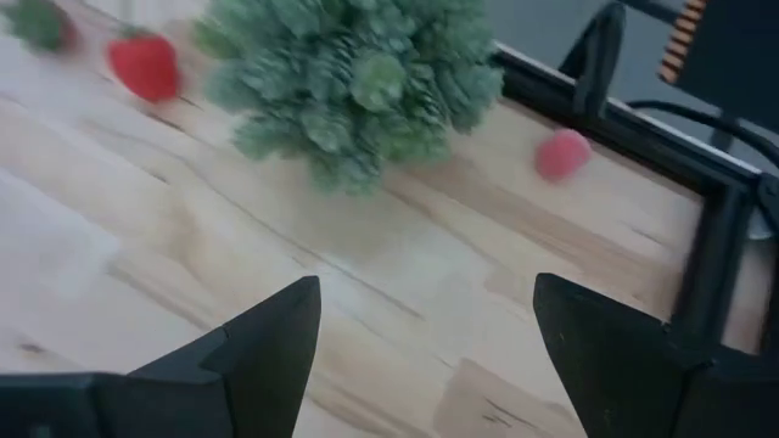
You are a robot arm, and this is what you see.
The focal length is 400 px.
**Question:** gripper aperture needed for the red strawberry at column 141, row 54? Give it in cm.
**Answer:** Just about 3.9 cm.

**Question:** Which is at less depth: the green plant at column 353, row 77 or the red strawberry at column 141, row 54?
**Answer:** The green plant is closer to the camera.

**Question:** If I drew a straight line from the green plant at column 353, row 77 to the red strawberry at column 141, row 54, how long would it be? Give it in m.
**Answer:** 0.189 m or so.

